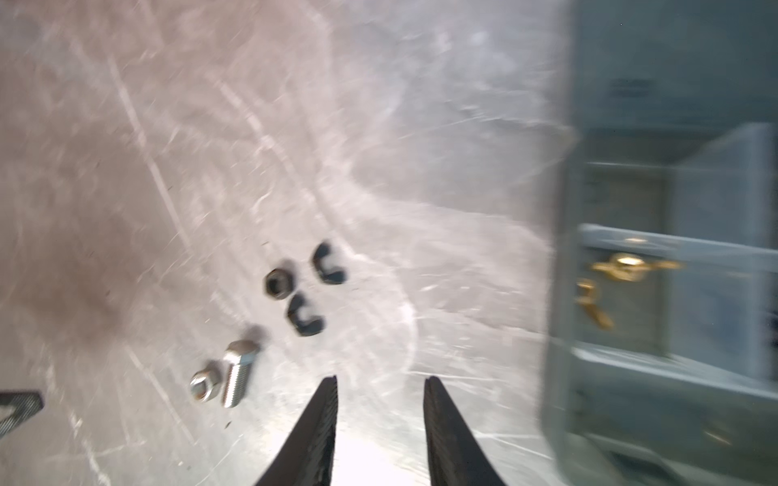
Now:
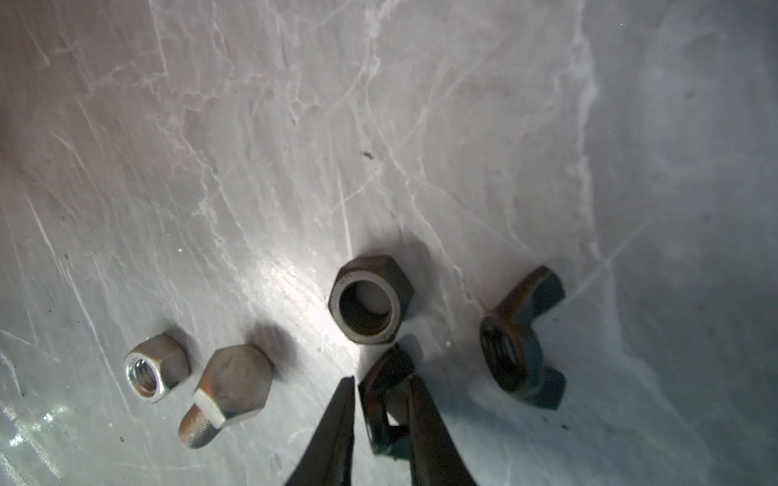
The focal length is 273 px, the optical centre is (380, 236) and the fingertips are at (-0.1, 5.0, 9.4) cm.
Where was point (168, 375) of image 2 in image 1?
[212, 380]
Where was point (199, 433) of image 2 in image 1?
[234, 381]
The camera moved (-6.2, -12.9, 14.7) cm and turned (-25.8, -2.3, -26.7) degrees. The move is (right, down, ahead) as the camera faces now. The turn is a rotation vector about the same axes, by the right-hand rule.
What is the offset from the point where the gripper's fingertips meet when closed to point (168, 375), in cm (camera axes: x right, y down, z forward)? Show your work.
Match in image 1: (212, 380)
Lens distortion: small
Corrected for the turn = (212, 380) rotated by (25.8, 2.3, 26.7) degrees = (220, 170)
Disparity in y = 170 − 375 = -205 px
Pixels from centre = 170 − 236 = -66 px
Depth = (focal length × move down − pixels from centre × move ahead) / disparity = (273 × (-12.9) − (-66) × 14.7) / (-205) = (-3521.7 − (-970.2)) / (-205) = -2551.5 / (-205) = 12.4 cm
Right of the camera ≈ -9.6 cm
Down from the camera ≈ 6.0 cm
From the fingertips = (right, down, depth) − fingertips = (-9.6, 6.0, 12.4) − (-0.1, 5.0, 9.4) = (-9.5, 1.0, 3.0) cm
Between the fingers? no
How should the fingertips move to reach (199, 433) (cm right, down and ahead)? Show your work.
Match in image 1: (234, 381)
Lens distortion: small
Corrected for the turn = (234, 381) rotated by (25.8, 2.3, 26.7) degrees = (239, 180)
Disparity in y = 180 − 433 = -253 px
Pixels from centre = 180 − 236 = -56 px
Depth = (focal length × move down − pixels from centre × move ahead) / disparity = (273 × (-12.9) − (-56) × 14.7) / (-253) = (-3521.7 − (-823.2)) / (-253) = -2698.5 / (-253) = 10.7 cm
Right of the camera ≈ -7.1 cm
Down from the camera ≈ 7.3 cm
From the fingertips = (right, down, depth) − fingertips = (-7.1, 7.3, 10.7) − (-0.1, 5.0, 9.4) = (-7.0, 2.3, 1.3) cm
Between the fingers? no
